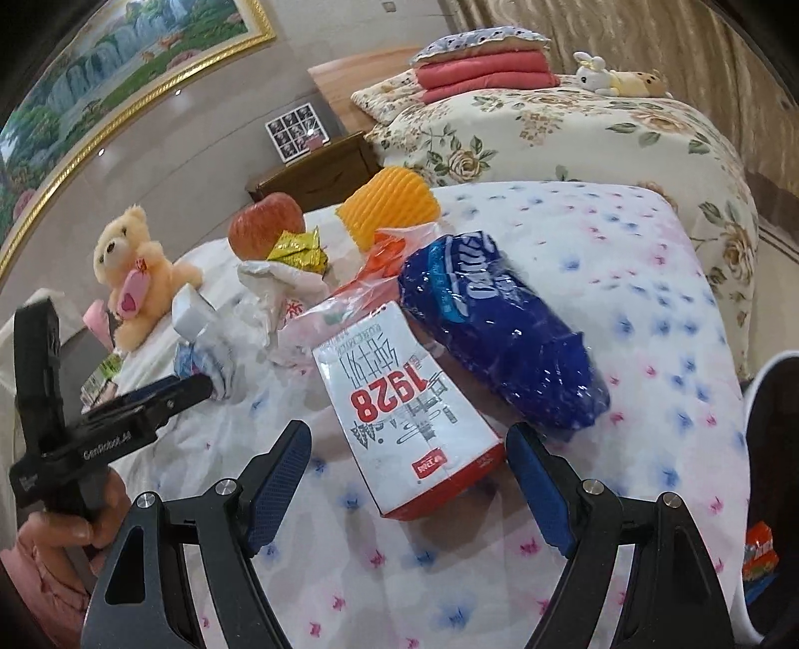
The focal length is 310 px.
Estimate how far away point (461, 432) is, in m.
0.10
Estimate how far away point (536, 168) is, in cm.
69.5
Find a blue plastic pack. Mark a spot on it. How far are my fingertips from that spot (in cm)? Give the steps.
Where the fingertips would meet: pixel (408, 427), depth ≈ 12.9 cm
Blue plastic pack: pixel (500, 330), depth ≈ 10.6 cm
Forward = object depth − fingertip depth = 10.6 − 12.9 = -2.3 cm
Right of the fingertips ≈ 3.2 cm
Down from the fingertips ≈ -4.1 cm
Total distance = √(forward² + right² + down²) = √((-2.3)² + 3.2² + (-4.1)²) = 5.7 cm
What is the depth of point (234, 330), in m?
0.26
